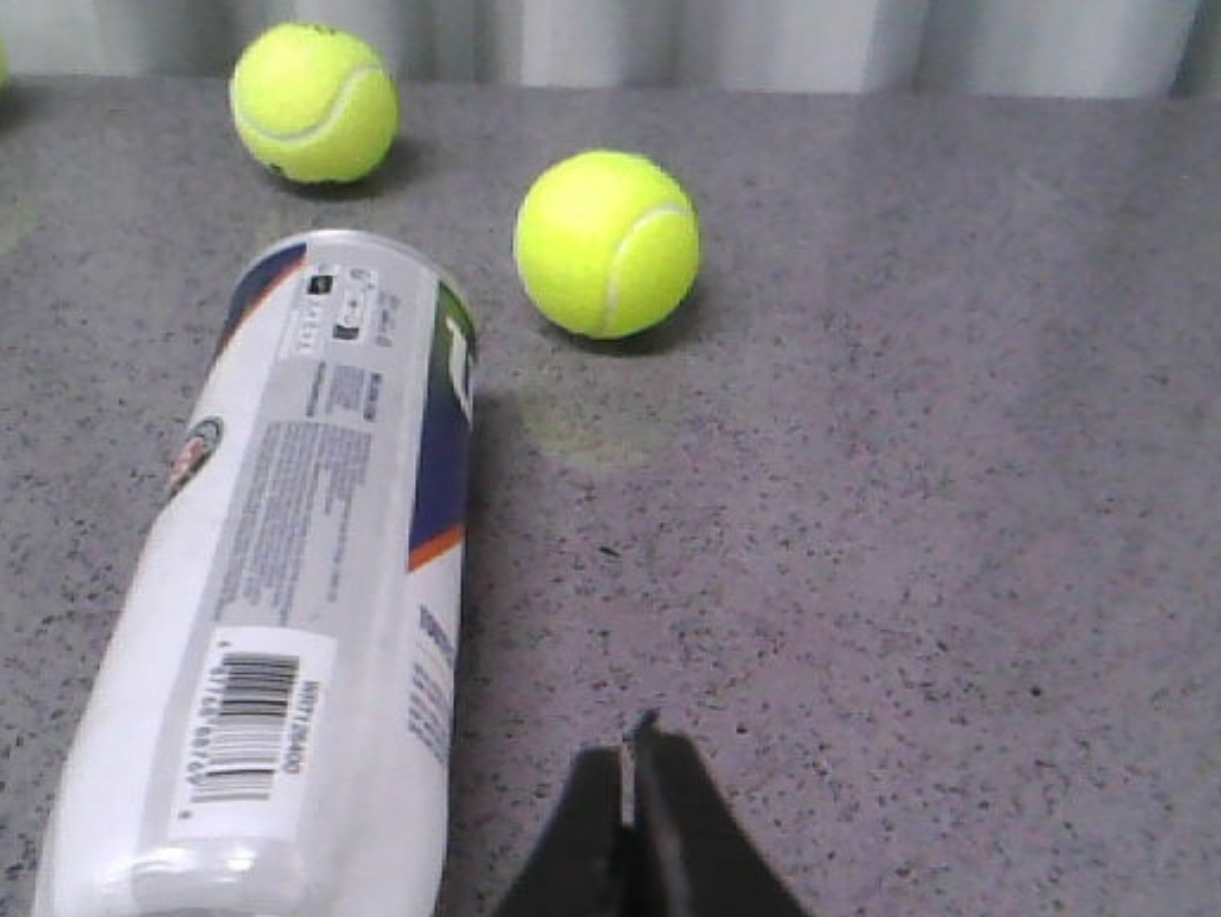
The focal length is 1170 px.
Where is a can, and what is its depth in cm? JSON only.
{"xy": [238, 870], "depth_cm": 19.8}
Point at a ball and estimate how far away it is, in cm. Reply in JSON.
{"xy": [604, 241], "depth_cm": 40.1}
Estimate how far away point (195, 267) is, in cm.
46.3
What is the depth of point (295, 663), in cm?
22.7
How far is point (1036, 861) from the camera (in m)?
0.287
